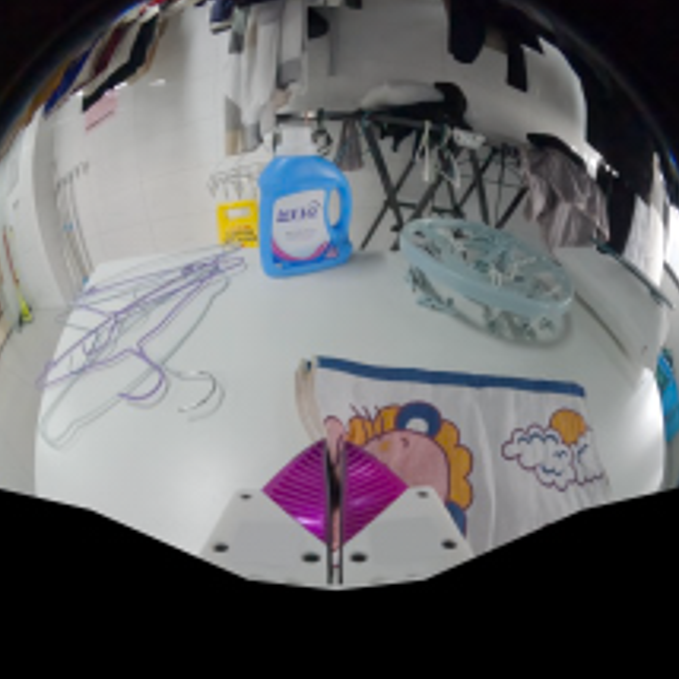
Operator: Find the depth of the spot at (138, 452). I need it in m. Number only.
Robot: 0.193
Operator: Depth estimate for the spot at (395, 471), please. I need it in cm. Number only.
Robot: 19.6
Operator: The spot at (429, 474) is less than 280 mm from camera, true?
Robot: Yep
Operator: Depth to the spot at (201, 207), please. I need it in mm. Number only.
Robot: 1386
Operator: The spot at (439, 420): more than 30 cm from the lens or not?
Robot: Nope
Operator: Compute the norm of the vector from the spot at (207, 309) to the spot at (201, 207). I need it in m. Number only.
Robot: 1.426
